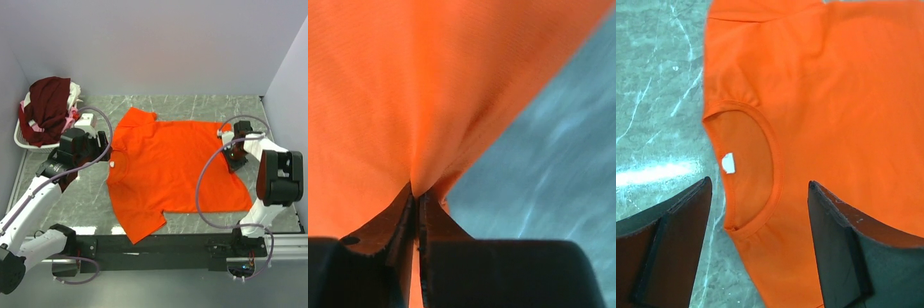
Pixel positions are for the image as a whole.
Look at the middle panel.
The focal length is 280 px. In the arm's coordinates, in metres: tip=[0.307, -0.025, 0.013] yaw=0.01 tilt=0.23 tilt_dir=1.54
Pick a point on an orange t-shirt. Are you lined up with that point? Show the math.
Orange t-shirt: at (339, 93)
Where the gripper would land: (418, 185)
Gap right in the image ≈ -0.031 m
Gap up in the image ≈ 0.054 m
Image right, in the arm's axes = (cos(yaw), sin(yaw)) = (cos(0.01), sin(0.01)) = (1.000, 0.010)
Image up, in the arm's axes = (-sin(yaw), cos(yaw)) = (-0.010, 1.000)
Move = gap right * image right + gap up * image up = -0.031 * (1.000, 0.010) + 0.054 * (-0.010, 1.000) = (-0.032, 0.054) m
New position = tip + move = (0.307, -0.025) + (-0.032, 0.054) = (0.275, 0.029) m
Length of the move = sqrt((-0.032)^2 + 0.054^2) = 0.063 m
Lined up (within 0.02 m)? 0.063 >= 0.02, so no
